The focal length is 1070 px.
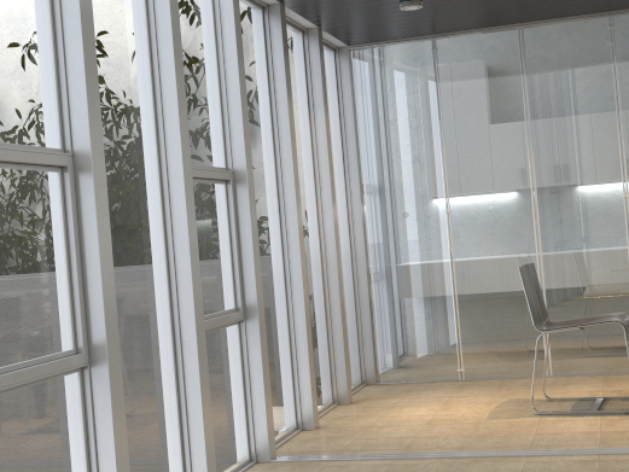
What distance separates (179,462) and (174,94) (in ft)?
5.62

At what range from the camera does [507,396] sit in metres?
7.43

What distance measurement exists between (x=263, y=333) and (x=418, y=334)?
8.98 feet

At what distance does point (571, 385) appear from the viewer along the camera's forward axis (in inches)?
302

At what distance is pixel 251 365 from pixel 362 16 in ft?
8.99

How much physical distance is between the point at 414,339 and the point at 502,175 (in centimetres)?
145

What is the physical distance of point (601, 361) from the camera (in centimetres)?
806

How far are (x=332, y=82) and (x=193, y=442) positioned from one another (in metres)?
4.10

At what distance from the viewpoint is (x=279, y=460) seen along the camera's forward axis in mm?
5862

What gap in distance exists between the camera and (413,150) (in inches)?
331

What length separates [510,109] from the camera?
8222mm

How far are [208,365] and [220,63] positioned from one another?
1.67 metres

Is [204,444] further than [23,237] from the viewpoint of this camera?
Yes

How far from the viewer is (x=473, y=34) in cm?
827

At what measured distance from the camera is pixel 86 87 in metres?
4.11

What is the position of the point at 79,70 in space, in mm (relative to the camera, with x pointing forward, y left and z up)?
(4119, 908, 638)

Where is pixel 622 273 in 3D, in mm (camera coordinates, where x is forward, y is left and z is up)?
(7993, -2293, -279)

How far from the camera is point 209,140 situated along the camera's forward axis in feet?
18.6

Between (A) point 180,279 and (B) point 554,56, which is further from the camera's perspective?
(B) point 554,56

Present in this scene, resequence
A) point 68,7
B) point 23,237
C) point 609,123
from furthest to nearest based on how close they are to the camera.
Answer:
point 609,123, point 68,7, point 23,237

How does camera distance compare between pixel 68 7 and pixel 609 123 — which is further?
pixel 609 123

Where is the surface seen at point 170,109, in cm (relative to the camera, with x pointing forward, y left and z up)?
(500, 67, 59)

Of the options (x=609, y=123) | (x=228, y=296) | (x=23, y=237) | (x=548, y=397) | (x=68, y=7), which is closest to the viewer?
(x=23, y=237)
